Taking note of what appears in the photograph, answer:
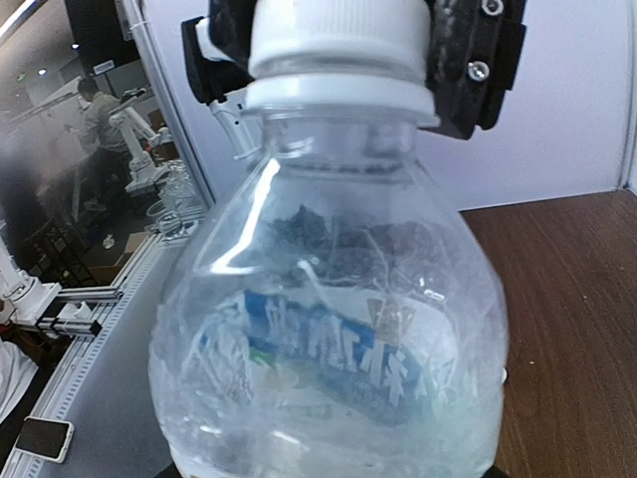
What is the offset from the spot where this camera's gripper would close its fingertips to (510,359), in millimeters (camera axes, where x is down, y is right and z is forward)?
(105, 240, 280)

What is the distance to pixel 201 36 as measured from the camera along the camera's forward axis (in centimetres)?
34.8

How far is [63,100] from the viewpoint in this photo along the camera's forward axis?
8.717ft

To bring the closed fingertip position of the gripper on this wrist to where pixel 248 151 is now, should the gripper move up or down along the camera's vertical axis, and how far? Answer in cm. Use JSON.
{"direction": "up", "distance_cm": 17.4}

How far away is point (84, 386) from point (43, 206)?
256.6 cm

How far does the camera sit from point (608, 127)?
1.774 feet

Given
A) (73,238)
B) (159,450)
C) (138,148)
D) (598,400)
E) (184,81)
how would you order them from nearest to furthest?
(598,400) → (159,450) → (184,81) → (138,148) → (73,238)

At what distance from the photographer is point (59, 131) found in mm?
2507

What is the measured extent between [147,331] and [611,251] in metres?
0.869

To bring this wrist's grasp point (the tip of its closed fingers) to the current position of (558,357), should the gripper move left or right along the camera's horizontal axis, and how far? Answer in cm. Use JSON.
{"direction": "right", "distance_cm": 30.4}

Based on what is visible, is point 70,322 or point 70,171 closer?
point 70,322

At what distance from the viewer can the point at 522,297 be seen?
1.447ft

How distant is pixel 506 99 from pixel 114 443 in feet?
2.957

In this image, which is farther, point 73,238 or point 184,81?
point 73,238

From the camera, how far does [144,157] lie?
1.193 m

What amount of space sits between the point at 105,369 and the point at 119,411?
0.391 feet

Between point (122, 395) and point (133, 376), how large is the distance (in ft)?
0.134

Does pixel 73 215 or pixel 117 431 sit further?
pixel 73 215

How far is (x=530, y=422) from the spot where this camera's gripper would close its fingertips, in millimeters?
349

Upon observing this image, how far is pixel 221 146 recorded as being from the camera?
0.688m

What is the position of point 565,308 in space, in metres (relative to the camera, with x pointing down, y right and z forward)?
(0.104, 0.354, 0.398)

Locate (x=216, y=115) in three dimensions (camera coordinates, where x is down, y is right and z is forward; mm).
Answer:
(-170, -150, 437)

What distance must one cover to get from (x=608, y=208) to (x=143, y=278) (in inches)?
41.64

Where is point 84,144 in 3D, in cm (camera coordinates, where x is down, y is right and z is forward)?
(-91.8, -239.1, 270.8)

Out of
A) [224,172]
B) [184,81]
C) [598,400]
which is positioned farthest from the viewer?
[224,172]

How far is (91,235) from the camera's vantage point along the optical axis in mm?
2874

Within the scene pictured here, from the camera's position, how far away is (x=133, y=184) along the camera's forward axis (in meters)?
1.199
